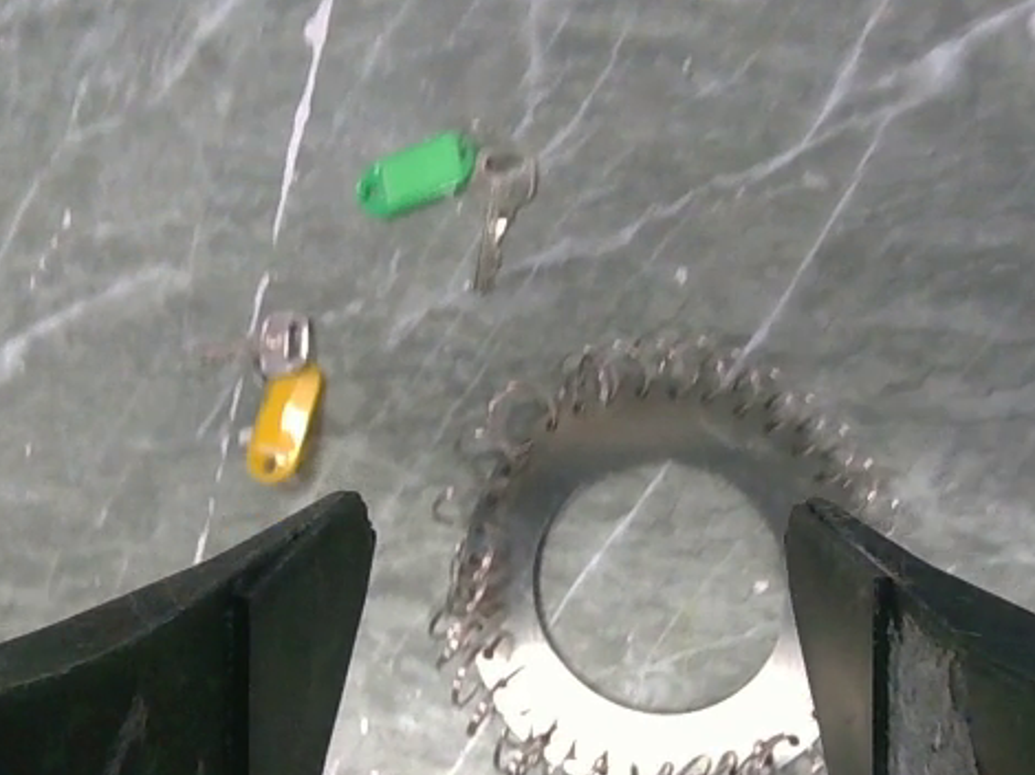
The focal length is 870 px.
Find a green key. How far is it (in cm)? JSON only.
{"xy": [430, 170], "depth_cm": 31.9}
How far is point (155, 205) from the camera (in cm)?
35.2
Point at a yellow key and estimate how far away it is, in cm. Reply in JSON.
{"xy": [289, 410], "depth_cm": 32.4}
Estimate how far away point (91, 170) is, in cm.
36.0
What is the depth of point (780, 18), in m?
0.297
